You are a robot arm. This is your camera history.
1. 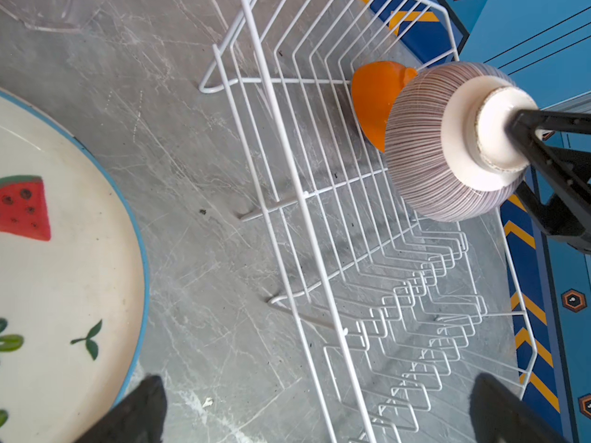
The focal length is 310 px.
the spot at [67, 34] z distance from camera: 23 cm
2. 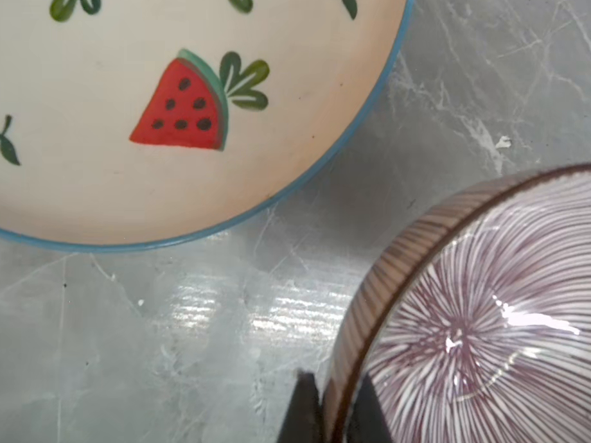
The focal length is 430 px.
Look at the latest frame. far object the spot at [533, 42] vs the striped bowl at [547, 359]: the spot at [533, 42]
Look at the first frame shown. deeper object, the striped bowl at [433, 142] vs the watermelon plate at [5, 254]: the striped bowl
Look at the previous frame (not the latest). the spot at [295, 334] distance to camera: 31 cm
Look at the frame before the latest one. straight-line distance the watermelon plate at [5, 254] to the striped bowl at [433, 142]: 25 cm
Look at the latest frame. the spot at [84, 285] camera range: 21 cm
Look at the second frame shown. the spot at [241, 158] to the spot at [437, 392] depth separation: 2 cm
